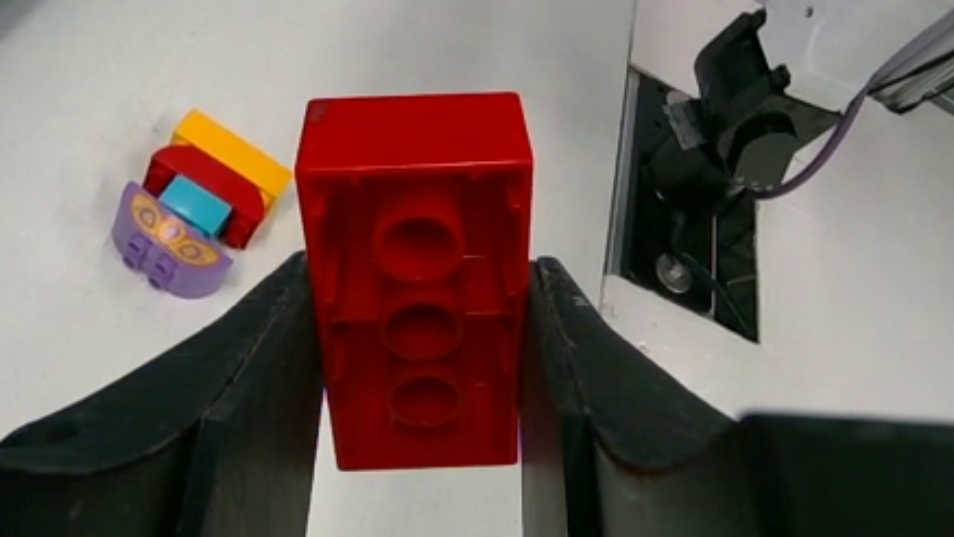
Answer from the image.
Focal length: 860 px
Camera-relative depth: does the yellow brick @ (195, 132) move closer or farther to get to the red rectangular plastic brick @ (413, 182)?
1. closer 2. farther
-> 1
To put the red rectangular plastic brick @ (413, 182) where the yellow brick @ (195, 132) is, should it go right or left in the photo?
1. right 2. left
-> 2
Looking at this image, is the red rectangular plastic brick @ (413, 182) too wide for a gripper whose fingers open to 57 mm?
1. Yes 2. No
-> 2
